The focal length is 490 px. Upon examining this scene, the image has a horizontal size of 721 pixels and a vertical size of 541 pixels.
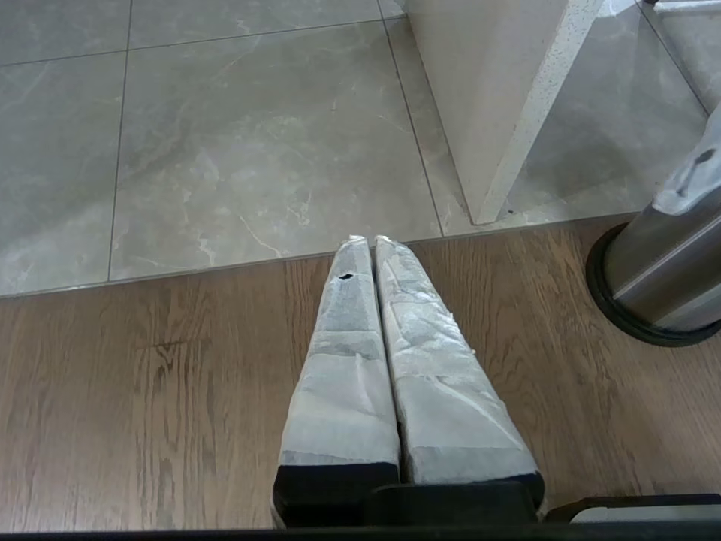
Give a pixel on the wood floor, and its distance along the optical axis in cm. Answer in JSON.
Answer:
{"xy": [71, 406], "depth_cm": 73.9}

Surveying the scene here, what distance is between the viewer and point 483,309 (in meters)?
0.842

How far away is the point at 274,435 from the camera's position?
0.736m

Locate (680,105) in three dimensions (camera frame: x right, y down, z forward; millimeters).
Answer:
(664, -344, 1064)

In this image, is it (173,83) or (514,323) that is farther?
(173,83)

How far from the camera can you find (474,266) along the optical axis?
0.878 m

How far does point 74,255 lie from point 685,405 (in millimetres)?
1054

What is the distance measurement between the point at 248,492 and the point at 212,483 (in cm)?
5.6

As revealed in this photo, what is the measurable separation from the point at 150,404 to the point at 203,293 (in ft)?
0.664

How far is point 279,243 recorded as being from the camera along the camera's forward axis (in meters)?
0.887

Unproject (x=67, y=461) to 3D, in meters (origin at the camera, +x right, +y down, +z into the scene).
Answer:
(-0.446, 0.291, 0.705)

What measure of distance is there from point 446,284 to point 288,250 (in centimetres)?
28.6

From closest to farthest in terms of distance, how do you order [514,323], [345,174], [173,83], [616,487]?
[616,487]
[514,323]
[345,174]
[173,83]

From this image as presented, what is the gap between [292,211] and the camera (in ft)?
3.015

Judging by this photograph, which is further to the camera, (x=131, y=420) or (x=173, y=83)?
(x=173, y=83)

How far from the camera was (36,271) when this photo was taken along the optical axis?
0.840 meters

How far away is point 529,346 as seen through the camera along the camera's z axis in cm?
81.6

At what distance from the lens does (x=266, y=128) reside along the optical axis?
3.320ft
